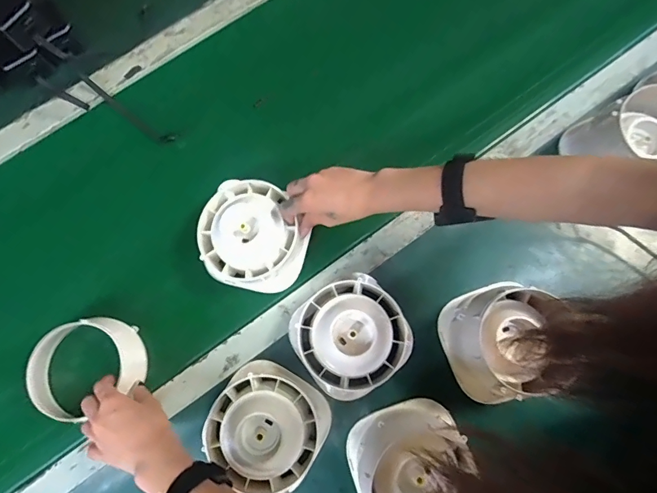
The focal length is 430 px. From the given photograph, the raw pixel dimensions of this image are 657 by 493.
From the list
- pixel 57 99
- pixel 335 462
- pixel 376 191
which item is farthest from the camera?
pixel 57 99

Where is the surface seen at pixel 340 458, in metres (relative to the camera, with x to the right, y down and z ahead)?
(0.015, 0.266, 0.539)

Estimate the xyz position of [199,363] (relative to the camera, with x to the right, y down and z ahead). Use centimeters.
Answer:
(-16.6, 15.1, 55.3)

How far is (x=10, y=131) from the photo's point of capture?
2.066 feet

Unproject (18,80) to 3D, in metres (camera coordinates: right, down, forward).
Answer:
(-0.457, -0.245, 0.634)

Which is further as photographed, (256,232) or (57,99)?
(57,99)

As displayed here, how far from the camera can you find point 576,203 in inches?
14.13

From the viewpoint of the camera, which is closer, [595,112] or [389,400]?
[389,400]

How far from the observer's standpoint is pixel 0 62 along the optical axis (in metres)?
0.623

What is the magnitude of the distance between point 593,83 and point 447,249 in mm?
345

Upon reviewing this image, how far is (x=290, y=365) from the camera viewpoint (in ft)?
1.832

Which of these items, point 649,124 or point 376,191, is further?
point 649,124

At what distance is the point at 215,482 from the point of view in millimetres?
391

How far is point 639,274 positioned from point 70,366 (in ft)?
2.467

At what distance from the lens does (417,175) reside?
17.98 inches

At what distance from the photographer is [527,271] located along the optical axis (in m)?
0.577

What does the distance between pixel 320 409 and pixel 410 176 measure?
30.6 cm

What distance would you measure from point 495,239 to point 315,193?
270 mm

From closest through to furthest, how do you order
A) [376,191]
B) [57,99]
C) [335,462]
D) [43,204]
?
1. [376,191]
2. [335,462]
3. [57,99]
4. [43,204]

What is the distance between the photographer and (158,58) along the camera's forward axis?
2.155ft

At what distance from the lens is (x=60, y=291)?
0.739 metres

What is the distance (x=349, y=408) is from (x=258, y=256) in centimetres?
22.7

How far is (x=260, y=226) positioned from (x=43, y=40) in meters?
0.403
